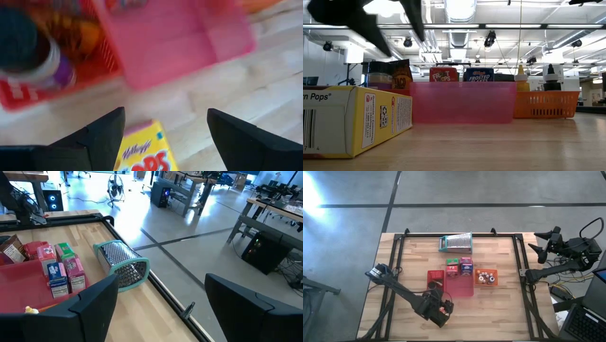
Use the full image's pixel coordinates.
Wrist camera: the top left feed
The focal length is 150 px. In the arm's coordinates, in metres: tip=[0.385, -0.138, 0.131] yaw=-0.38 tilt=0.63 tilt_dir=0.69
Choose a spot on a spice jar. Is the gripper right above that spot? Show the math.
Spice jar: pixel (28, 52)
Spot straight below the gripper: (133, 115)
Error right in the picture ≈ -0.092 m
Error up in the picture ≈ 0.039 m
Picture right, in the arm's axes = (cos(yaw), sin(yaw)) = (cos(-0.38), sin(-0.38)) = (0.929, -0.371)
Picture up, in the arm's axes = (-sin(yaw), cos(yaw)) = (0.371, 0.929)
Move = error right × picture right + error up × picture up = -0.092 × (0.929, -0.371) + 0.039 × (0.371, 0.929) = (-0.071, 0.070) m
Target = tip + move = (0.385, -0.138) + (-0.071, 0.070) = (0.314, -0.068) m
Length of the move = √((-0.071)² + 0.070²) = 0.100 m
Lined up (within 0.02 m)? 0.100 ≥ 0.02, so no
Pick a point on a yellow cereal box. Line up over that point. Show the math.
Yellow cereal box: pixel (147, 154)
Spot straight below the gripper: (133, 115)
Error right in the picture ≈ 0.008 m
Error up in the picture ≈ -0.043 m
Picture right, in the arm's axes = (cos(yaw), sin(yaw)) = (cos(-0.38), sin(-0.38)) = (0.929, -0.371)
Picture up, in the arm's axes = (-sin(yaw), cos(yaw)) = (0.371, 0.929)
Move = error right × picture right + error up × picture up = 0.008 × (0.929, -0.371) + (-0.043) × (0.371, 0.929) = (-0.009, -0.043) m
Target = tip + move = (0.385, -0.138) + (-0.009, -0.043) = (0.376, -0.181) m
Length of the move = √((-0.009)² + (-0.043)²) = 0.044 m
Already lined up (within 0.02 m)? 0.044 ≥ 0.02, so no
